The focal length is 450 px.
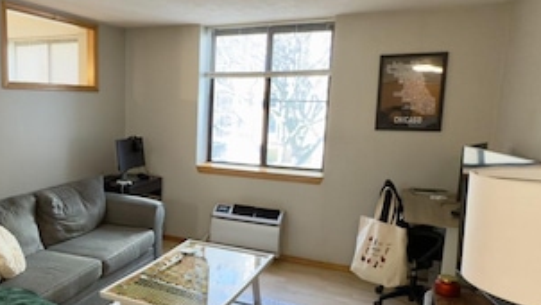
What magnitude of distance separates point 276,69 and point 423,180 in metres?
1.68

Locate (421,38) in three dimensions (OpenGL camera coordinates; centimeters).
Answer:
(117, 93, -428)

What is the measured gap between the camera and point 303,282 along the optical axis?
416cm

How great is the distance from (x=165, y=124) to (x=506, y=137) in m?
2.97

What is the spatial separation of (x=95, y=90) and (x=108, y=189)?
1023 millimetres

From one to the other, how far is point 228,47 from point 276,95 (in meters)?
0.74

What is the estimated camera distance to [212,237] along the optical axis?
4641 millimetres

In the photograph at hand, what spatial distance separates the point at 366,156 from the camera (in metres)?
4.47

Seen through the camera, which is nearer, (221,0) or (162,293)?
(162,293)

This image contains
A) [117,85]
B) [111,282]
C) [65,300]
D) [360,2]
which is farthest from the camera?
[117,85]

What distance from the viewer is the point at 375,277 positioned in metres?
3.61

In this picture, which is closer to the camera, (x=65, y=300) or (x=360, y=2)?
(x=65, y=300)

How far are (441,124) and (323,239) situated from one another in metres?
1.42

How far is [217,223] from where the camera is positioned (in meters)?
4.62

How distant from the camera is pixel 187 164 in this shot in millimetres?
4872

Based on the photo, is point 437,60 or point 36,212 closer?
point 36,212

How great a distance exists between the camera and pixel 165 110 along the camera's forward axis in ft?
15.9

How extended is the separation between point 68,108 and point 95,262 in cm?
175

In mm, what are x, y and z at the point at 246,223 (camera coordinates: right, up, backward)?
(-276, -708, -4555)

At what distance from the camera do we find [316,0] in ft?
12.1

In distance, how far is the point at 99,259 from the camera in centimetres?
306

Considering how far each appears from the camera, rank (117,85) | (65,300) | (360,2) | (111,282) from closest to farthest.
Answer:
(65,300) < (111,282) < (360,2) < (117,85)

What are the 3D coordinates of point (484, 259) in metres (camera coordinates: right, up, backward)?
(0.46, -0.24, -1.17)
